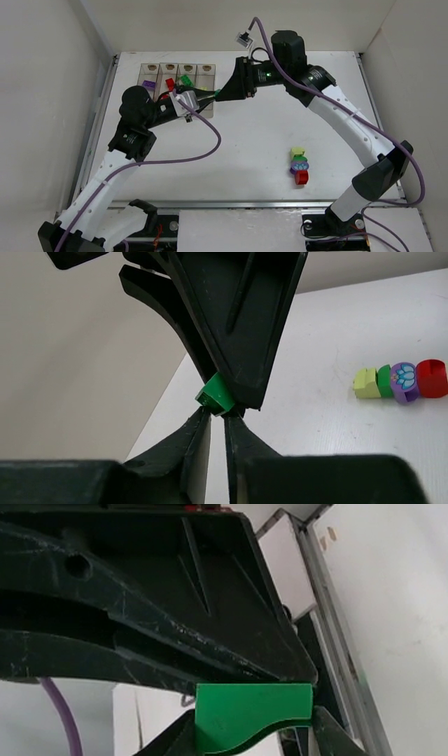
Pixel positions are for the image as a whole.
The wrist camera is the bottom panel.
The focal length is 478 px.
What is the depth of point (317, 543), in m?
0.706
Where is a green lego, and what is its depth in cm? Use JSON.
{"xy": [248, 713], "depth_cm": 13.1}
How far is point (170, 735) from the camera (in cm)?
11.6
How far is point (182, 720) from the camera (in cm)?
13.0
